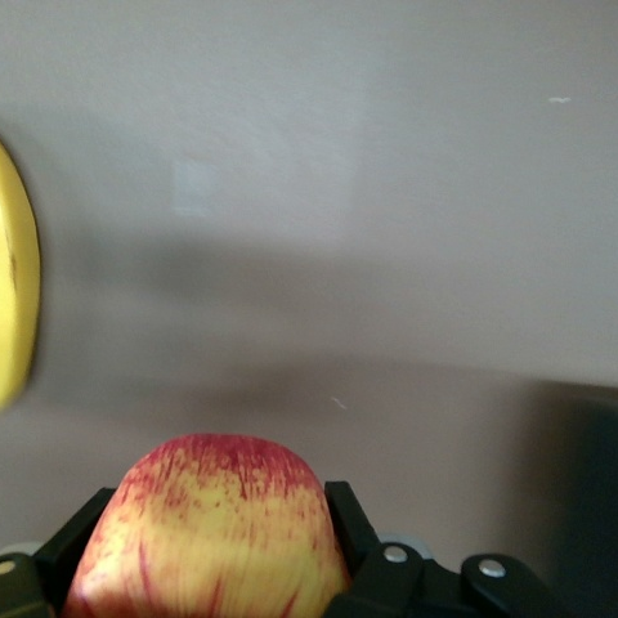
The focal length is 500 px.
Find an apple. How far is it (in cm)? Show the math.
Position in the image: (214, 528)
Edges: (97, 525), (331, 525)
Apparent size = 331 - 97 = 234 px
Real size ~ 5.9 cm
Depth = focal length * real size / apparent size = 500 * 5.9 / 234 = 12.6 cm
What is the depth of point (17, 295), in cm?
26.8
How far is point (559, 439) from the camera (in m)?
0.325
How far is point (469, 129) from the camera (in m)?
0.278
